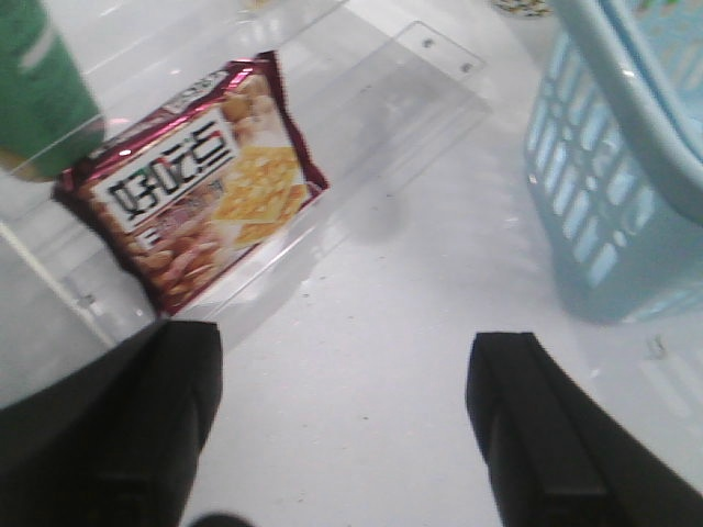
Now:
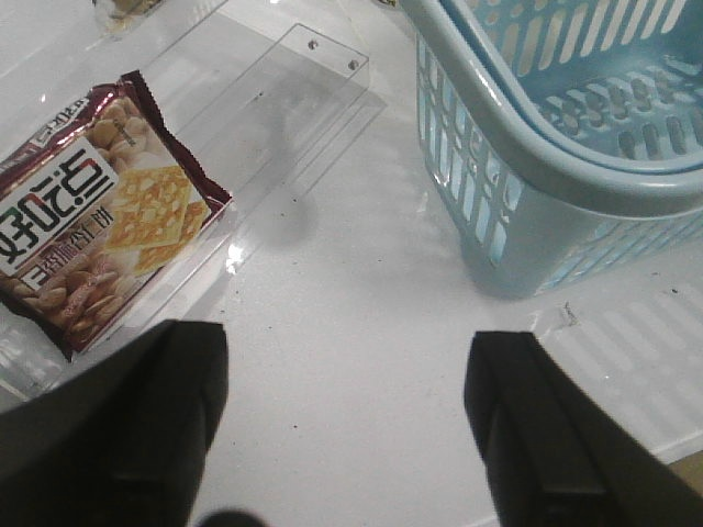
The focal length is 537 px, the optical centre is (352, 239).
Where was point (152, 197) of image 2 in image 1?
[262, 174]
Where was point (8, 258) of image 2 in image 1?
[129, 216]
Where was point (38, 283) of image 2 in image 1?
[150, 244]
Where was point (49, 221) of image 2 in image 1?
[172, 185]
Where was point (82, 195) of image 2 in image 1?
[204, 165]
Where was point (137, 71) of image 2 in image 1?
[273, 51]
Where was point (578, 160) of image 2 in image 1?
out of view
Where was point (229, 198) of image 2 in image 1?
[327, 185]
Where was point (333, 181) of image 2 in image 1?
[428, 182]
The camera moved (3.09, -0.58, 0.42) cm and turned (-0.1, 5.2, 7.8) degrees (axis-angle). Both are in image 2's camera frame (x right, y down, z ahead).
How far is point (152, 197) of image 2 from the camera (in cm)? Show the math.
In image 1: (262, 174)
Lens distortion: small
Without the rotation = (262, 174) rotated by (0.1, -5.2, -7.8) degrees = (203, 188)
Shift in x = 203 - 152 = 51 px
Pixels from centre = 203 - 352 = -149 px
Depth = (focal length * move right - pixels from centre * move ahead) / shift = (537 * 3.09 - (-149) * 0.42) / 51 = (1659.33 - (-62.58)) / 51 = 1721.91 / 51 = 33.8 cm
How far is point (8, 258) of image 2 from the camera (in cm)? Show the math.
In image 1: (129, 216)
Lens distortion: small
Without the rotation = (129, 216) rotated by (0.1, -5.2, -7.8) degrees = (68, 249)
Shift in x = 68 - 8 = 60 px
Pixels from centre = 68 - 352 = -284 px
Depth = (focal length * move right - pixels from centre * move ahead) / shift = (537 * 3.09 - (-284) * 0.42) / 60 = (1659.33 - (-119.28)) / 60 = 1778.61 / 60 = 29.6 cm
